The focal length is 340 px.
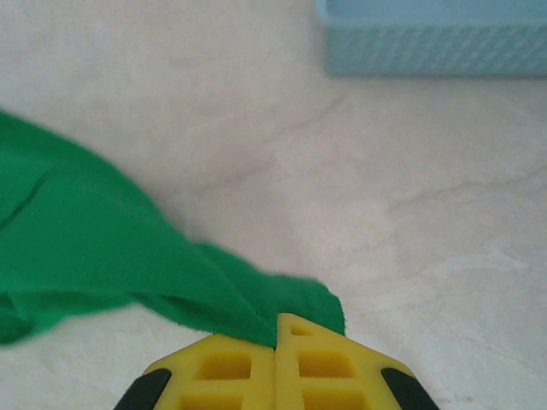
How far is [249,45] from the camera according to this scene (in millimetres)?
372

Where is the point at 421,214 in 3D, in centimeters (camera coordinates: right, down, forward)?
(14.3, 0.8, 31.3)

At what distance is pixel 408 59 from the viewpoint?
315mm

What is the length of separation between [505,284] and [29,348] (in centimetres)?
43.7

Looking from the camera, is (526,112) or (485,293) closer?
(485,293)

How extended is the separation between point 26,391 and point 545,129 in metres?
0.55

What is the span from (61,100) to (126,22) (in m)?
0.12

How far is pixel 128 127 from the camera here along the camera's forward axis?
35.9 cm

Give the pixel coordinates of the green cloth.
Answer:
(102, 248)

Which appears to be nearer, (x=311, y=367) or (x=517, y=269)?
(x=311, y=367)

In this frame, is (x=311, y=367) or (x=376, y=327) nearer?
(x=311, y=367)

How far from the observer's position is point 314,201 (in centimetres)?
32.4

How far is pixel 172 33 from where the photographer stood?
0.38 meters

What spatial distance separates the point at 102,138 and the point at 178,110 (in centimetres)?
8.7

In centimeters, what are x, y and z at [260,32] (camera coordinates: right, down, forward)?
(-1.0, -19.6, 37.6)

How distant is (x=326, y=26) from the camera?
0.28 meters

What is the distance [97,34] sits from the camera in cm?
39.2

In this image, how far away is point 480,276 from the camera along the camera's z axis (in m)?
0.30
